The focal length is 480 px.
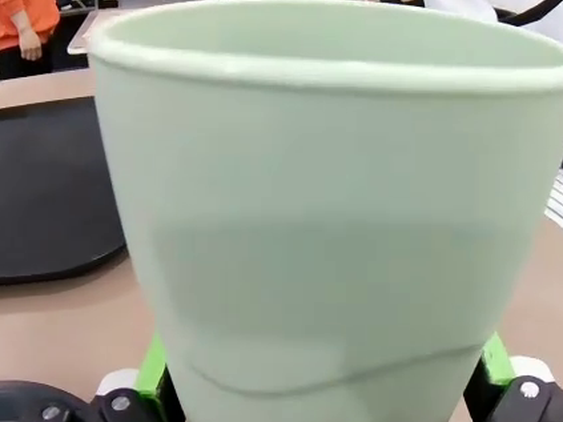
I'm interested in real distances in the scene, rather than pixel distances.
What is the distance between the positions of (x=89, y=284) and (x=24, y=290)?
0.041 m

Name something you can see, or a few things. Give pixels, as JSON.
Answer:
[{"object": "tumbler", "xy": [325, 244]}]

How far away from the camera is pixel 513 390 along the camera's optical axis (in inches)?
3.58

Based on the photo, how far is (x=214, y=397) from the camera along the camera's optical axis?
0.279 ft

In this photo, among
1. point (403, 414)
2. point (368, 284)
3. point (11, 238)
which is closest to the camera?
point (368, 284)

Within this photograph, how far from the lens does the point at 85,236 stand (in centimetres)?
29.7

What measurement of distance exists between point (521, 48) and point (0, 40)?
76.90 inches

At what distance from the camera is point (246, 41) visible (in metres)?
0.116

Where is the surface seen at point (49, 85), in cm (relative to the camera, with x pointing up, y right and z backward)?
(17.9, -34.7, -64.4)

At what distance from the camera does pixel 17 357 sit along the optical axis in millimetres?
209

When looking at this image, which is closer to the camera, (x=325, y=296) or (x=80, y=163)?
(x=325, y=296)

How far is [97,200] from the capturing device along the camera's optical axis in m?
0.340

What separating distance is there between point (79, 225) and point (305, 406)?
272mm

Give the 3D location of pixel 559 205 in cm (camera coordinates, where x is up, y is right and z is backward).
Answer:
(0.4, 40.8, -62.8)

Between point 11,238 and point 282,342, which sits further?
point 11,238

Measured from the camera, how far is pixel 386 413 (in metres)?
0.080

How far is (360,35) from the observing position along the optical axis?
0.117m

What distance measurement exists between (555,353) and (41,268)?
0.952 ft
